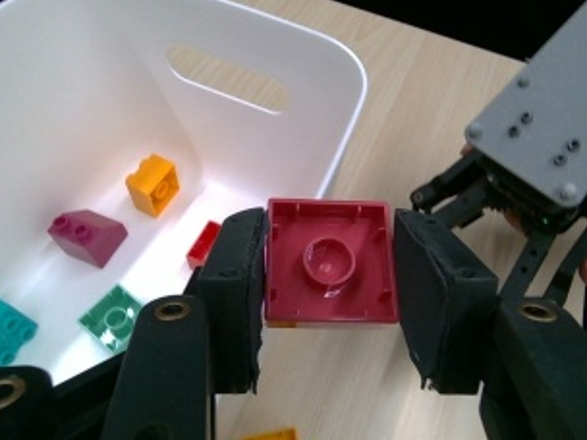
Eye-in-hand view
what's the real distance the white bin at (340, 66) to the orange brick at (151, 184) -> 15.5 centimeters
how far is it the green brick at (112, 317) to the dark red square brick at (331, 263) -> 19.9 centimeters
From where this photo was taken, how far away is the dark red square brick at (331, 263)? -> 9.7 centimeters
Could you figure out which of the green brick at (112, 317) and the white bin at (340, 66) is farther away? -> the green brick
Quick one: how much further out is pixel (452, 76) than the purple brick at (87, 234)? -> 17.0 centimeters
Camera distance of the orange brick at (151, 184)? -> 29.0 centimeters
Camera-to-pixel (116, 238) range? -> 29.2 centimeters
